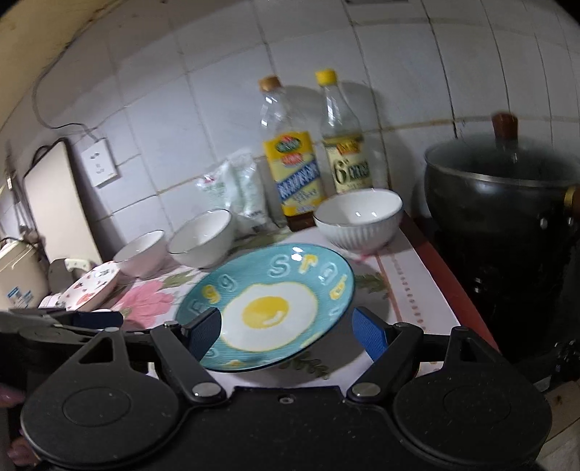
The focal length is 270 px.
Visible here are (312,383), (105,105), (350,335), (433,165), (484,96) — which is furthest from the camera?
(105,105)

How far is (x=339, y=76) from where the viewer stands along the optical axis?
14.90 inches

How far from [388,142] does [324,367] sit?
39.1 cm

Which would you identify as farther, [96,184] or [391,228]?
[96,184]

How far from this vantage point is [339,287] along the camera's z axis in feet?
0.883

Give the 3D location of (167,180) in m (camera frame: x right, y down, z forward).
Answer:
(-0.239, -0.144, 0.497)

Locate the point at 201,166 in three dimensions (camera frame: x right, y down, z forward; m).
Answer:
(-0.159, -0.161, 0.479)

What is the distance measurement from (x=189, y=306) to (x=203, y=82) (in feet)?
1.245

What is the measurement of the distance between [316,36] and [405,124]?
0.218 meters

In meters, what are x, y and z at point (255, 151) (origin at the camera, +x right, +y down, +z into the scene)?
(-0.053, -0.178, 0.456)

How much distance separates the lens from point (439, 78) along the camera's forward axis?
1.151 ft

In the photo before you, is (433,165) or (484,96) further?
(484,96)

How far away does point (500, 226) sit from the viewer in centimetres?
21.2

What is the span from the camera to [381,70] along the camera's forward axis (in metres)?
0.363

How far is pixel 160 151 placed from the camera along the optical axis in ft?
1.529

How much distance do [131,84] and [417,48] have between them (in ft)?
1.770

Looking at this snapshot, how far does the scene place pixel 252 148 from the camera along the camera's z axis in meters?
0.454

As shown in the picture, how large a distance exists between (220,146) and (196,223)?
5.81 inches

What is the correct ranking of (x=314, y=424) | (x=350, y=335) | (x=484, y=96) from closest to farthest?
(x=314, y=424) < (x=350, y=335) < (x=484, y=96)

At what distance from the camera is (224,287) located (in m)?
0.340

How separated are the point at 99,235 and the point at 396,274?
0.669 metres

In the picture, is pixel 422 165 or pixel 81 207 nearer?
pixel 422 165

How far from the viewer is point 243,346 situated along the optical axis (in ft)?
0.834
